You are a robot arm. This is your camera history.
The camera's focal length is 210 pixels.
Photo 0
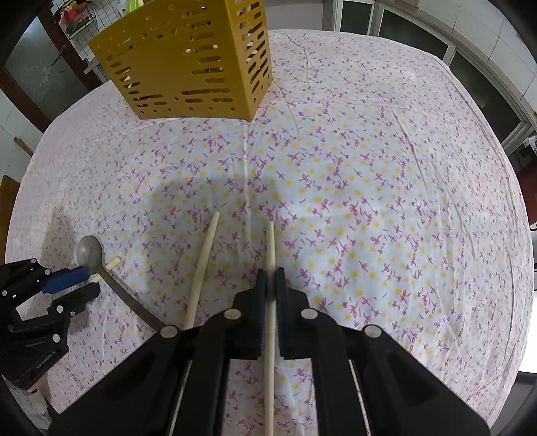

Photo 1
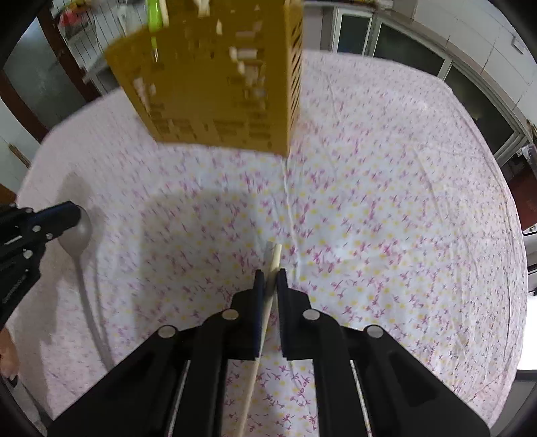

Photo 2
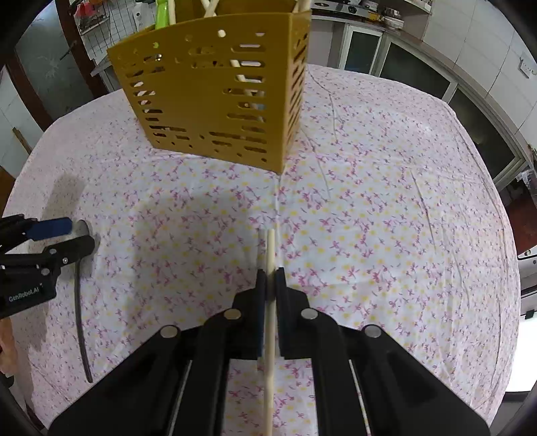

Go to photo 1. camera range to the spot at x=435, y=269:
5 in
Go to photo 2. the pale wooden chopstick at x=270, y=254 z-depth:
6 in
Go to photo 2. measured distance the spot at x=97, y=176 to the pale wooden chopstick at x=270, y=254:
9 in
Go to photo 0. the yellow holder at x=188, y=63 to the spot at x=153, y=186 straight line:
4 in
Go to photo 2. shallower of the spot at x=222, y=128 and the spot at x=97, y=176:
the spot at x=222, y=128
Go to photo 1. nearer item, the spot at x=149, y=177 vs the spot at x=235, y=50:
the spot at x=235, y=50
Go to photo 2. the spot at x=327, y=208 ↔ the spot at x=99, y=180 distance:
10 in
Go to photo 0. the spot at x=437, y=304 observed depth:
4 in
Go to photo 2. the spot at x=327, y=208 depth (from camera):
6 in
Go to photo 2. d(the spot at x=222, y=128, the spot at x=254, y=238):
4 in
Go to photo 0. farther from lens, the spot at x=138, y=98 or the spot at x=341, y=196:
the spot at x=138, y=98
